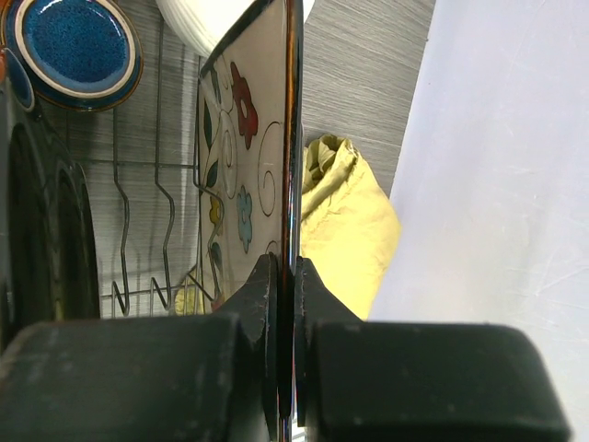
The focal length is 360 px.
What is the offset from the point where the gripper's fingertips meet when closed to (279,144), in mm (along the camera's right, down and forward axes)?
(-3, -44, -27)

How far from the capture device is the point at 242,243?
198 millimetres

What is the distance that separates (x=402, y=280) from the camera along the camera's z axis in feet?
1.745

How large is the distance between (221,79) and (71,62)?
72 millimetres

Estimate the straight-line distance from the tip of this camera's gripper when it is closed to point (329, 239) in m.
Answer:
0.244

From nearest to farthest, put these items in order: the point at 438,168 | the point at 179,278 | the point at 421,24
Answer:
the point at 179,278
the point at 421,24
the point at 438,168

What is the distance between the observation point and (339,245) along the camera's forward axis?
0.399 metres

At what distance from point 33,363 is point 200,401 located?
16 millimetres

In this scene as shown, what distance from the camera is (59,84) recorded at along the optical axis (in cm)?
17.1

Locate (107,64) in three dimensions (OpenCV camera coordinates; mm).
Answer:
(-95, -78, 180)

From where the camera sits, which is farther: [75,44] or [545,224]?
[545,224]

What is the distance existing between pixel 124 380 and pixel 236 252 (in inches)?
7.11

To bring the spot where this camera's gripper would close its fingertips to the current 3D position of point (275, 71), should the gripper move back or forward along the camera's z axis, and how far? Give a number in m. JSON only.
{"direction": "back", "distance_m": 0.027}

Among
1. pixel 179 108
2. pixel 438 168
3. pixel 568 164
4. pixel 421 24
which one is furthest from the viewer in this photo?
pixel 438 168

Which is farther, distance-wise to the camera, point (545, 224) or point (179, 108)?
point (545, 224)

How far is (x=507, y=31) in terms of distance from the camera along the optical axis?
1.391 feet

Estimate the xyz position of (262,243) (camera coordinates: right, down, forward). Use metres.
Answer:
(-0.015, 0.010, 0.163)

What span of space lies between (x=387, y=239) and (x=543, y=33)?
28.6cm

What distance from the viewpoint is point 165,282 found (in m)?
0.336

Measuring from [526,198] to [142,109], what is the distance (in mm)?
407

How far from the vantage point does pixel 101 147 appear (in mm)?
277

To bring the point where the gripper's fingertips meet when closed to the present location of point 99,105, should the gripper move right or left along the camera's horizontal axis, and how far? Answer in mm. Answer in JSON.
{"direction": "left", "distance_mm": 99}

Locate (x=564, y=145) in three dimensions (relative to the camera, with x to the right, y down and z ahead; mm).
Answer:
(284, -80, 377)

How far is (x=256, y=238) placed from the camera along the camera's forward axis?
17.3 cm

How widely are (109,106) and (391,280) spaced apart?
459 mm

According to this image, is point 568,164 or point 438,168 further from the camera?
point 438,168

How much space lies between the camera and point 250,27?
14.5 cm
